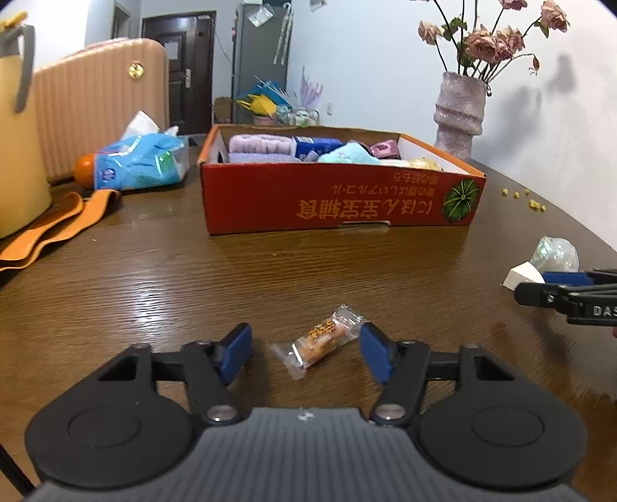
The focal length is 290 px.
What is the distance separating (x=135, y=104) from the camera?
14.43 inches

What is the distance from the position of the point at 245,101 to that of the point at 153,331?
285.5 cm

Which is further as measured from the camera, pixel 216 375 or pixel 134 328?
pixel 134 328

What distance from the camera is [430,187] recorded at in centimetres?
28.6

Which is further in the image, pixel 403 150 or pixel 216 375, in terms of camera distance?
pixel 403 150

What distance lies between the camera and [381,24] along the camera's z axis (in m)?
1.08

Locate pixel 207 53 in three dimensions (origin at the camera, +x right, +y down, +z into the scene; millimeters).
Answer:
(-1561, -3172, 3464)

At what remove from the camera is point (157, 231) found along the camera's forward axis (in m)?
0.26

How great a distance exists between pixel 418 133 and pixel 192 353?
122.8cm

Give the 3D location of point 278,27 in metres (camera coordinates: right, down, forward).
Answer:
(-0.292, -2.347, 2.253)

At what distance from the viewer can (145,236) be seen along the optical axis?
10.00 inches

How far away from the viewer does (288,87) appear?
2568 mm

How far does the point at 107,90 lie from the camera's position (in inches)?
12.98

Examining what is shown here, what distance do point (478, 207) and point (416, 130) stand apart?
0.83 metres

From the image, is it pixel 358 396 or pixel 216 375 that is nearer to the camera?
pixel 216 375

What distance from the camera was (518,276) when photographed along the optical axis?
22.0 centimetres

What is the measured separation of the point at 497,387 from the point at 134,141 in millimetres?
443

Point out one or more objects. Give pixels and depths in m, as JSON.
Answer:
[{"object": "bench", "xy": [154, 270], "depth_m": 0.214}, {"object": "wrapped snack", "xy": [317, 340], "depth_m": 0.155}]
